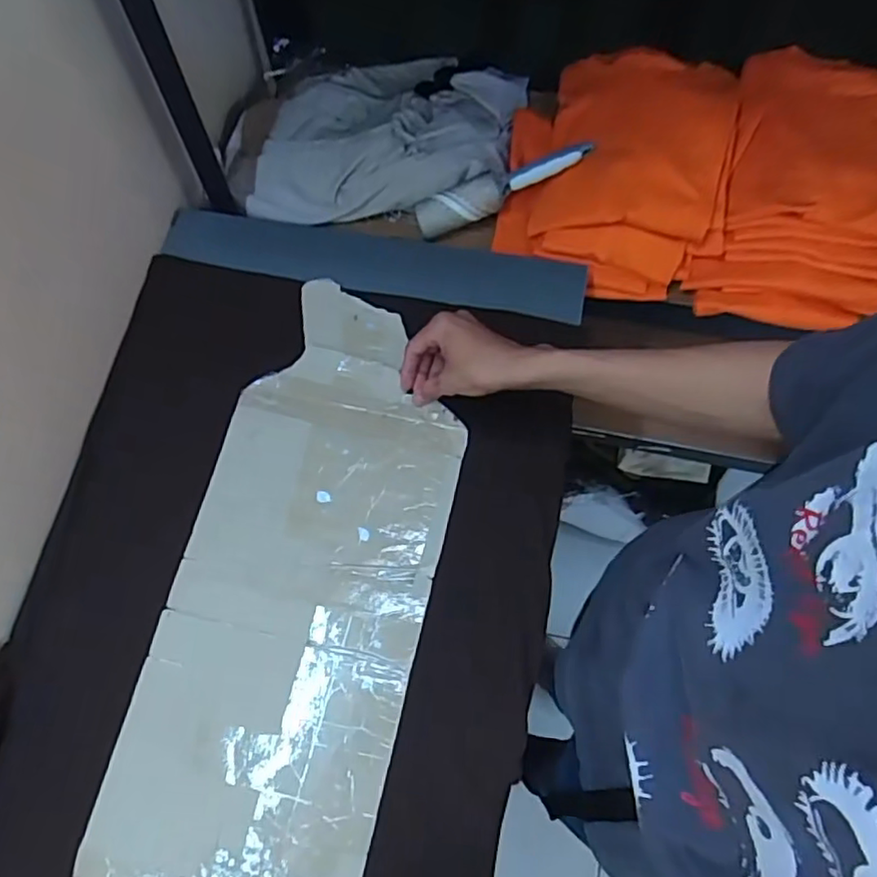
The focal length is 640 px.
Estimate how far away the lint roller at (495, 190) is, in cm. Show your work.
Opposite edges: (417, 225), (593, 149)
True size ≈ 23.2 cm
Size in the image = √((593 − 417)² + (225 − 149)²) = 192 px
Depth = focal length × true size ÷ size in the image = 640 × 23.2 ÷ 192 = 77.3 cm
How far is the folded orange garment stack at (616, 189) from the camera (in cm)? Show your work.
Opposite edges: (632, 48), (632, 300)
True size ≈ 30.6 cm
Size in the image = 300 − 48 = 252 px
Depth = focal length × true size ÷ size in the image = 640 × 30.6 ÷ 252 = 77.7 cm
